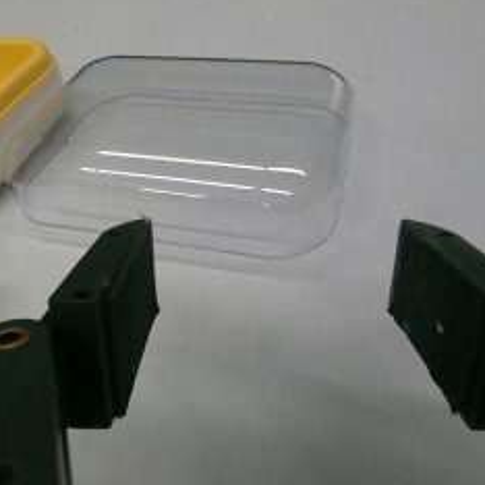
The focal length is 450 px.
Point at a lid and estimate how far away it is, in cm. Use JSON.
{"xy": [195, 144], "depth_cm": 20.2}
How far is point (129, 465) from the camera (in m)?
0.114
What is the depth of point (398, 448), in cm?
11.1
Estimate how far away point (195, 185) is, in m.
0.183
